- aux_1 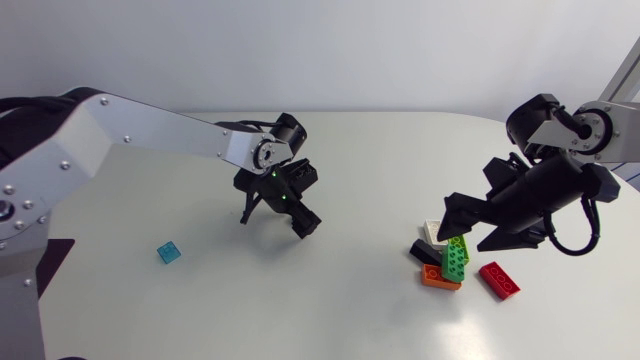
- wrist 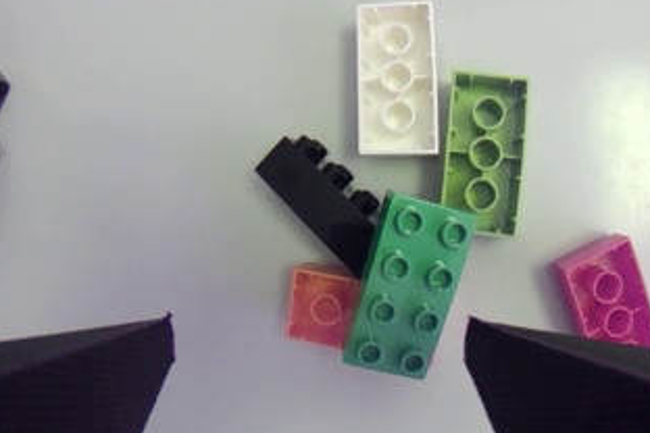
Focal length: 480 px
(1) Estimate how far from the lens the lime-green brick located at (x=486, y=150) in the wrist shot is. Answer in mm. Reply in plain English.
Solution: Depth: 180 mm.
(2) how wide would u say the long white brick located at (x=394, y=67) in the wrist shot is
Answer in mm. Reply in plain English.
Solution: 32 mm, roughly.
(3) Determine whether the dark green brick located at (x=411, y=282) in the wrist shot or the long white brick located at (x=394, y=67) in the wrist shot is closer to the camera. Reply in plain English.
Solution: The nearer one is the dark green brick.
